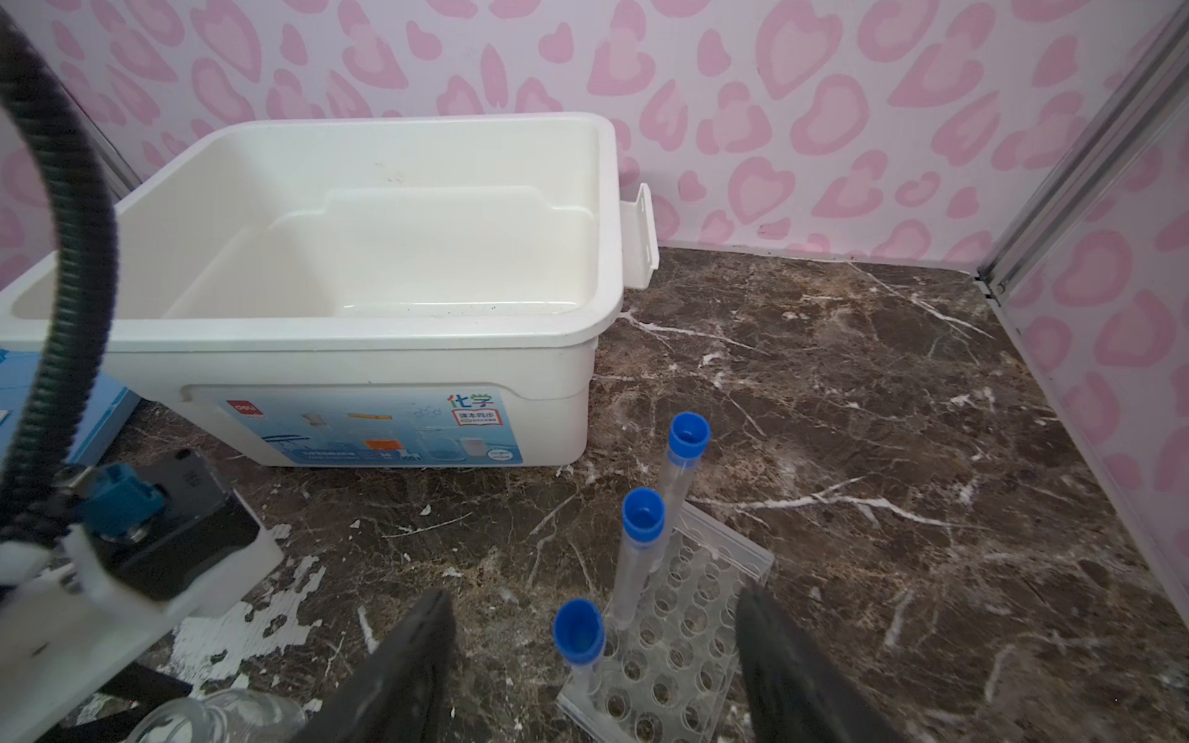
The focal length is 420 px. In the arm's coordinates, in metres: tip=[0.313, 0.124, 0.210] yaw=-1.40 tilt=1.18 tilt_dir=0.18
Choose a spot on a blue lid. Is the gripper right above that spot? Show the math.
Blue lid: pixel (579, 636)
Spot straight below the gripper: (592, 646)
Error right in the picture ≈ -0.004 m
Error up in the picture ≈ 0.003 m
Picture right, in the arm's axes = (cos(yaw), sin(yaw)) = (cos(-1.40), sin(-1.40)) = (0.170, -0.985)
Picture up, in the arm's axes = (-sin(yaw), cos(yaw)) = (0.985, 0.170)
Move = error right × picture right + error up × picture up = -0.004 × (0.170, -0.985) + 0.003 × (0.985, 0.170) = (0.002, 0.004) m
Target = tip + move = (0.313, 0.124) + (0.002, 0.004) = (0.315, 0.128) m
Length of the move = √(0.002² + 0.004²) = 0.004 m
Lined up (within 0.02 m)? 0.004 < 0.02, so yes
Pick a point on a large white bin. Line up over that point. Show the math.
Large white bin: pixel (373, 280)
Spot straight below the gripper: (592, 646)
Error right in the picture ≈ -0.225 m
Error up in the picture ≈ 0.329 m
Picture right, in the arm's axes = (cos(yaw), sin(yaw)) = (cos(-1.40), sin(-1.40)) = (0.170, -0.985)
Picture up, in the arm's axes = (-sin(yaw), cos(yaw)) = (0.985, 0.170)
Move = error right × picture right + error up × picture up = -0.225 × (0.170, -0.985) + 0.329 × (0.985, 0.170) = (0.286, 0.278) m
Target = tip + move = (0.313, 0.124) + (0.286, 0.278) = (0.599, 0.402) m
Length of the move = √(0.286² + 0.278²) = 0.399 m
Lined up already (within 0.02 m)? 0.399 ≥ 0.02, so no
